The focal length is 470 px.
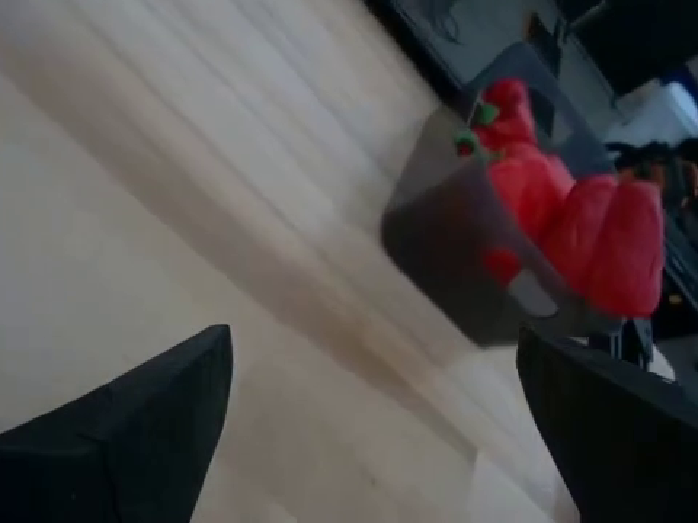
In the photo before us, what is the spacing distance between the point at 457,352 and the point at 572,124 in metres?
0.216

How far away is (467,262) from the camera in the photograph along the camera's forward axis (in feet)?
0.872

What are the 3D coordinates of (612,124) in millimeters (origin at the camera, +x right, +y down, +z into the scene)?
(2093, -1091, 3805)

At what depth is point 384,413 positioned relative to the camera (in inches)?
9.65

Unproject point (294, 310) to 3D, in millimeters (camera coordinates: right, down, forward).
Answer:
(-27, 24, 230)

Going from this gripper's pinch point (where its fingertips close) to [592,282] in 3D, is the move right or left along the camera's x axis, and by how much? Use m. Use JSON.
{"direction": "right", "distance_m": 0.116}

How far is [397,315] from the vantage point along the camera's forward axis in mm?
277

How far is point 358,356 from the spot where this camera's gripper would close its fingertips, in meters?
0.141

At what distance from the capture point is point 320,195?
10.63 inches

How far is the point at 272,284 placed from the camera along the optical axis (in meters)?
0.227

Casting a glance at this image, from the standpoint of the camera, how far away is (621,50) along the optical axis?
3.962 metres

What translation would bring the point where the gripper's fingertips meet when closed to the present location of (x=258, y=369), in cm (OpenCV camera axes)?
(-4.7, 2.8, 9.7)

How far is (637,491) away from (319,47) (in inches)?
12.29

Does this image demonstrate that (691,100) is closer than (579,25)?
Yes

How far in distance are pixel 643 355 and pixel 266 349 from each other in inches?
15.96

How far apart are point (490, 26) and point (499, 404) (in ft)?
10.451

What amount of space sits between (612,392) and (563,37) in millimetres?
4578

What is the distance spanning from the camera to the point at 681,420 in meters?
0.066

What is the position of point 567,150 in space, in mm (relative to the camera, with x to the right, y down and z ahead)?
(178, -90, 390)

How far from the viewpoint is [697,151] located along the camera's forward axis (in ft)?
10.039

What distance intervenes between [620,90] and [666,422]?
498.4 centimetres

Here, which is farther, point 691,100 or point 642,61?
point 642,61

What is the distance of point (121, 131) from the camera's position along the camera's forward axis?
0.662 ft

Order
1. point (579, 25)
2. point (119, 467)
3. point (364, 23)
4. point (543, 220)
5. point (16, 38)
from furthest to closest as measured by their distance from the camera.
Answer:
point (579, 25)
point (364, 23)
point (543, 220)
point (16, 38)
point (119, 467)

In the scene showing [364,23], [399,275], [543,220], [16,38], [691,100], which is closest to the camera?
[16,38]

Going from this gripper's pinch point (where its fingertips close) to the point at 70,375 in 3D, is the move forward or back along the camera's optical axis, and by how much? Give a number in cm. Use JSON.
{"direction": "forward", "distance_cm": 4.8}

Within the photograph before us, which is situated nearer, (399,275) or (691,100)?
(399,275)
